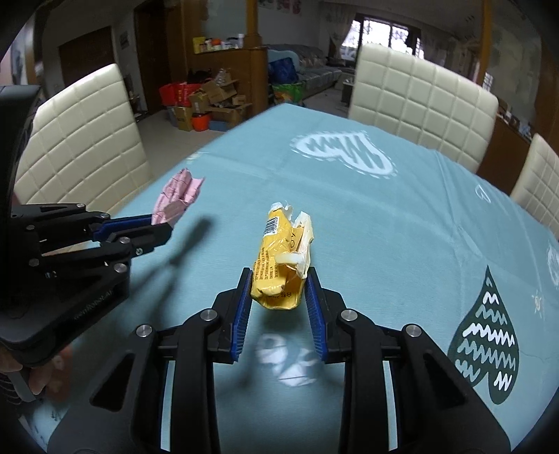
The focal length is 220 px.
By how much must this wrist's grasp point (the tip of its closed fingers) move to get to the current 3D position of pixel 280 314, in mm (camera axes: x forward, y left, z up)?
(20, 0, -30)

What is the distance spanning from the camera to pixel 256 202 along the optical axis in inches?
8.94

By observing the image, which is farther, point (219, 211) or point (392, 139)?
point (392, 139)

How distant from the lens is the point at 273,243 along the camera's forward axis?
0.415 feet

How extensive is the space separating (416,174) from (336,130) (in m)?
0.166

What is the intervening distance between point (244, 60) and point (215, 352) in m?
2.223

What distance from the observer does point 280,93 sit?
2.083 m

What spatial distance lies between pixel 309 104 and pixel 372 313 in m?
2.997

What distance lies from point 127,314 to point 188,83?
2.403m

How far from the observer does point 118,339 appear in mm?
121

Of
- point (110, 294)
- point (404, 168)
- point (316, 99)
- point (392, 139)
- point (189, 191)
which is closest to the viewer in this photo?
point (110, 294)

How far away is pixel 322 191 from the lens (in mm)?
241

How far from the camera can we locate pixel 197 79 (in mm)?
1760

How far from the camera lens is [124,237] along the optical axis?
10.6cm

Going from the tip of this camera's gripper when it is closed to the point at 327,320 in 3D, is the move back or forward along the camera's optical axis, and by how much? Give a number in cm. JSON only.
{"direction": "back", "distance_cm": 5.5}

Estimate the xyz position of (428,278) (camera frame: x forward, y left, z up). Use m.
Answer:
(0.166, -0.144, -0.052)

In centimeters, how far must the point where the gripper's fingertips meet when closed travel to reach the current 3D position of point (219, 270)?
6.7

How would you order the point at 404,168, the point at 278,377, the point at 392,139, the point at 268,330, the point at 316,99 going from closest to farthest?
1. the point at 278,377
2. the point at 268,330
3. the point at 404,168
4. the point at 392,139
5. the point at 316,99

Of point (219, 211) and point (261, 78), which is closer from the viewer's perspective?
point (219, 211)

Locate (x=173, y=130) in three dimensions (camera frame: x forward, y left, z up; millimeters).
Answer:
(2115, 1227, 1092)

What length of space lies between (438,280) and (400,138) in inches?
12.64

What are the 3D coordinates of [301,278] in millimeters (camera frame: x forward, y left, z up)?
(109, -12, -28)

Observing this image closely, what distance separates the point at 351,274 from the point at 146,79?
11.904 feet

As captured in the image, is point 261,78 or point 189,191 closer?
point 189,191

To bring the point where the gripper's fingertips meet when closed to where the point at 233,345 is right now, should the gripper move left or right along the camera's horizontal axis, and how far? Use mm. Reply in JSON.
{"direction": "left", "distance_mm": 17}

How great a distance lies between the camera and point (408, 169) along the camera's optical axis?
0.940 ft

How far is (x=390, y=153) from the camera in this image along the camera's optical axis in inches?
12.38
